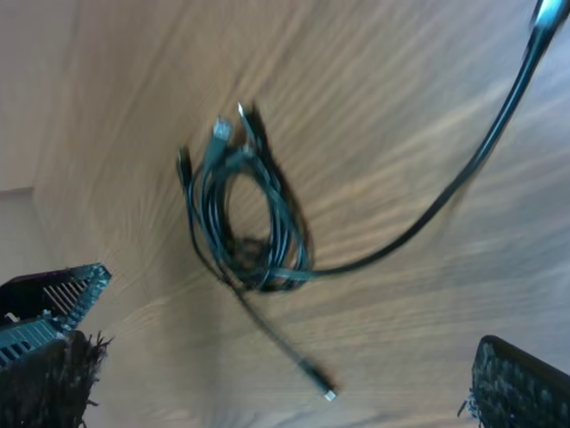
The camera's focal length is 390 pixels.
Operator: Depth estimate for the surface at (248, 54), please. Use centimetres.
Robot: Close to 29.4 centimetres.
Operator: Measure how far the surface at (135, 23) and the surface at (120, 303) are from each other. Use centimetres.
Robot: roughly 43.7 centimetres
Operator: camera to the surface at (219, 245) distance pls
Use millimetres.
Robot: Somewhere near 365 millimetres.
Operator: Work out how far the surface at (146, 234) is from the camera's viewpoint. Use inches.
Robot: About 19.7 inches from the camera.
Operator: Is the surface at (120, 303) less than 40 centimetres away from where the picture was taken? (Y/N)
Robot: N
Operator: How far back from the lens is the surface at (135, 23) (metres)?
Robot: Somewhere near 0.397 metres.
